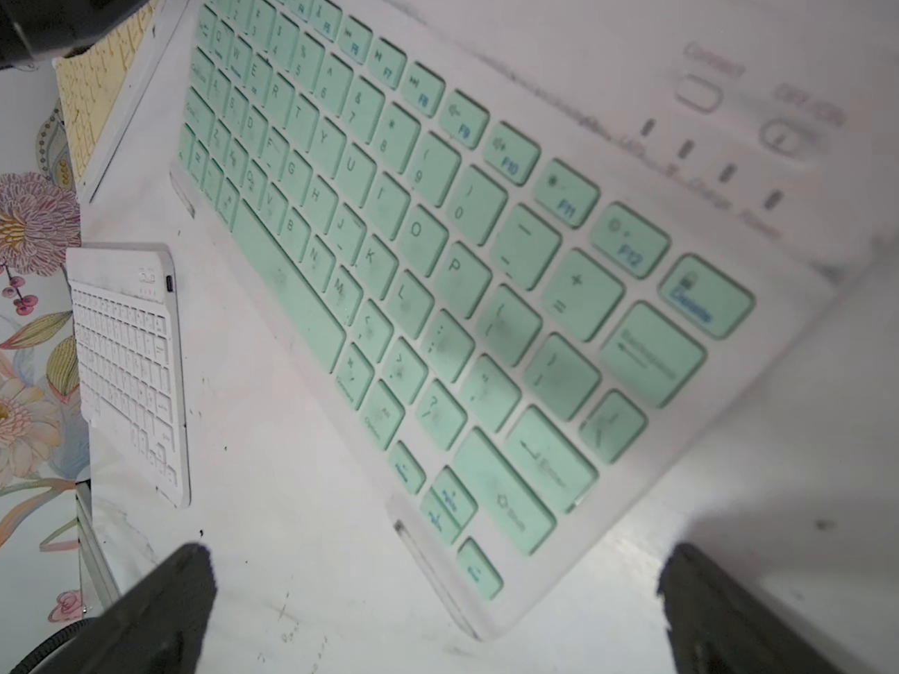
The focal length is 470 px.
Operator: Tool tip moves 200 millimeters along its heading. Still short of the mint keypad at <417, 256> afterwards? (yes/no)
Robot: no
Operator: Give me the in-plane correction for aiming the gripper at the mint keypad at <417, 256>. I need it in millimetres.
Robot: 6 millimeters to the left, 41 millimeters up
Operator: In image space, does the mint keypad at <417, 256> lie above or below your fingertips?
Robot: above
